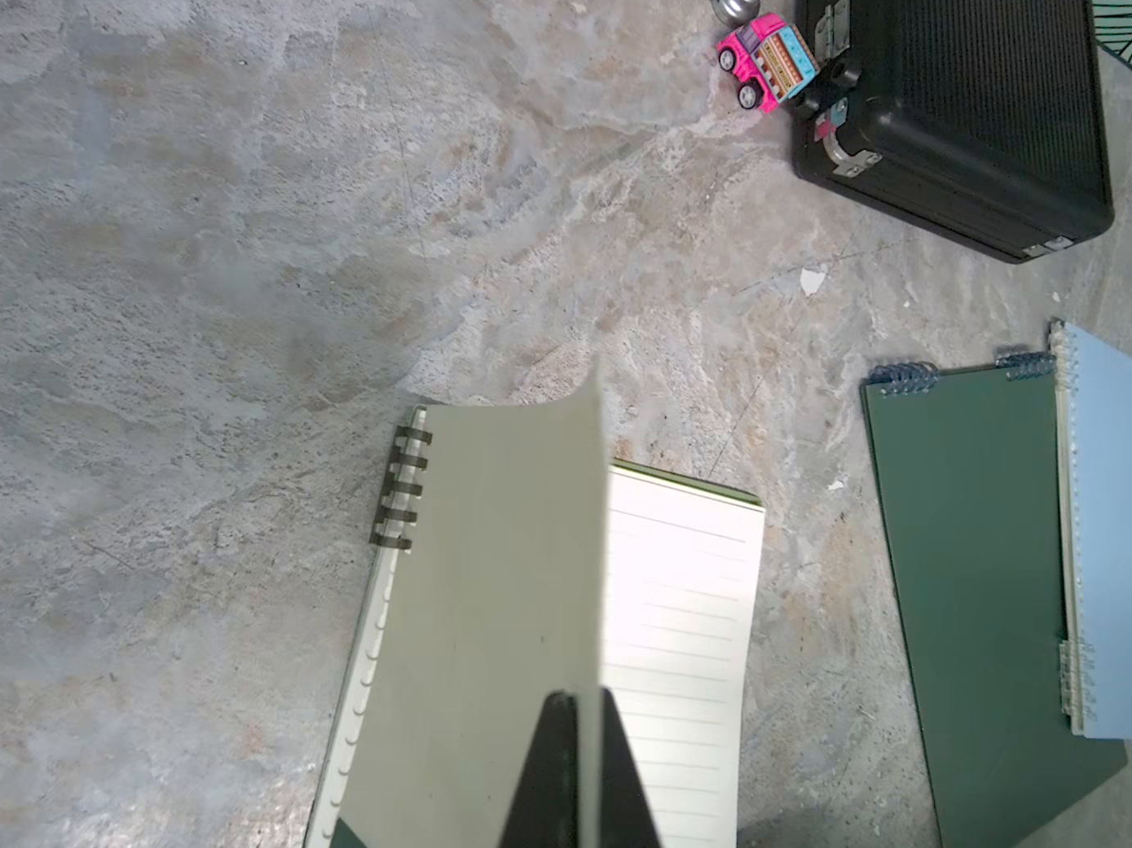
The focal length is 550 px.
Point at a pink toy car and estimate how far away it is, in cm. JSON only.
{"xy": [764, 54], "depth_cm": 29.7}
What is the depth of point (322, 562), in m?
0.209
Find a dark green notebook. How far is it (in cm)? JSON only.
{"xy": [966, 427], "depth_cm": 35.5}
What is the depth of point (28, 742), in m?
0.172
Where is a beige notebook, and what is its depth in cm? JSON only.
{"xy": [683, 553], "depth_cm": 26.8}
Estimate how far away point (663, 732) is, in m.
0.252
